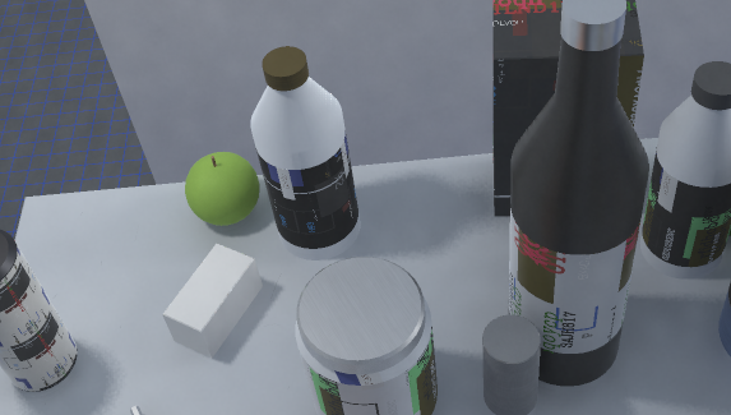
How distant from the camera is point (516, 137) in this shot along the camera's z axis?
71.7 cm

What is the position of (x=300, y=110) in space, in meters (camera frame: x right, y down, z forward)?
(-0.044, -0.066, 0.673)

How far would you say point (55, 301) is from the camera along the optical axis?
77.7cm

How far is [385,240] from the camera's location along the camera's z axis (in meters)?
0.784

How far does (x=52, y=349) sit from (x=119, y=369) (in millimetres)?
54

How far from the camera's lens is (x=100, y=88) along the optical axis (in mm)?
1974

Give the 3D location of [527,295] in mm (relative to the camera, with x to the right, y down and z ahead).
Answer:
(101, 55, 631)

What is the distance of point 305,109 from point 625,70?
21.3cm

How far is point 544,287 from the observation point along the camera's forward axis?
0.611 m

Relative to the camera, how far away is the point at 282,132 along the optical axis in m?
0.678

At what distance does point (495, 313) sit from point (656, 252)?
0.404ft

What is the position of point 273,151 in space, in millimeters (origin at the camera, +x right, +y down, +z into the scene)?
(-63, -39, 687)

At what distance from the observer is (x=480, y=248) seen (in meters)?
0.771

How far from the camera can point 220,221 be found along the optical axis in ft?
2.575

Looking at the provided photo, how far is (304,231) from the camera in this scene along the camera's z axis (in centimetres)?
75.1
